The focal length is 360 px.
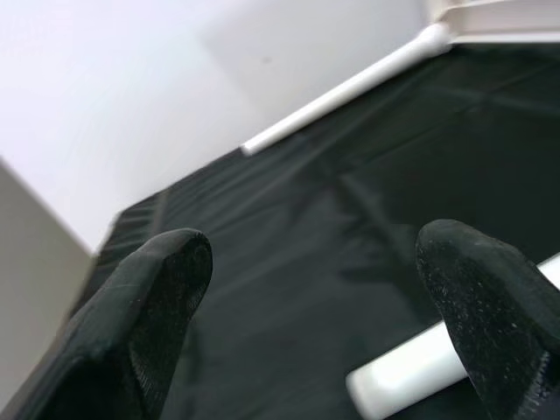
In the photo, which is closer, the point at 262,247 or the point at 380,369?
the point at 380,369

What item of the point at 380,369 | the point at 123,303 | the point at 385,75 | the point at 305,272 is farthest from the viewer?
the point at 385,75

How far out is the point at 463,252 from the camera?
0.250ft

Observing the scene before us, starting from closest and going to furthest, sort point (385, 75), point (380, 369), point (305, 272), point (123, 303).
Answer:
point (123, 303), point (380, 369), point (305, 272), point (385, 75)

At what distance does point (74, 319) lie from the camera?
0.200 ft

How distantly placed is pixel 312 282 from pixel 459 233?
10.27 inches

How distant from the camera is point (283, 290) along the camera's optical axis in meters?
0.347

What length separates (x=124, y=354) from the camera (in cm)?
5.7

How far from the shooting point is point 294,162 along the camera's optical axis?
592 millimetres

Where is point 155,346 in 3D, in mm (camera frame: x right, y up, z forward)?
(-24, -26, 68)

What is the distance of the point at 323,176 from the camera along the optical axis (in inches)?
19.65

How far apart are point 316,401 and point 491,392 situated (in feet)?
0.613

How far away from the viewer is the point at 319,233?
1.299 feet

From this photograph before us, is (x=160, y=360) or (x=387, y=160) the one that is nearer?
(x=160, y=360)

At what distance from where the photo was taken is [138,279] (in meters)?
0.067

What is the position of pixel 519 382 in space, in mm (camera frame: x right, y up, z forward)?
(42, -31, 63)

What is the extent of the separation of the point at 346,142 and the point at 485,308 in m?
0.497

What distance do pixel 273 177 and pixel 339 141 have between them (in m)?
0.120

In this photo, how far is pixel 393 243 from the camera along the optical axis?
323mm

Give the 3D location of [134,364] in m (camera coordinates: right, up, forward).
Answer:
(-0.025, -0.027, 0.060)

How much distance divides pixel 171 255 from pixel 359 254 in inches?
10.95

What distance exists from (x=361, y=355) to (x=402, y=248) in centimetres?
10.7

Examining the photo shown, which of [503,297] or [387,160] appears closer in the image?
[503,297]
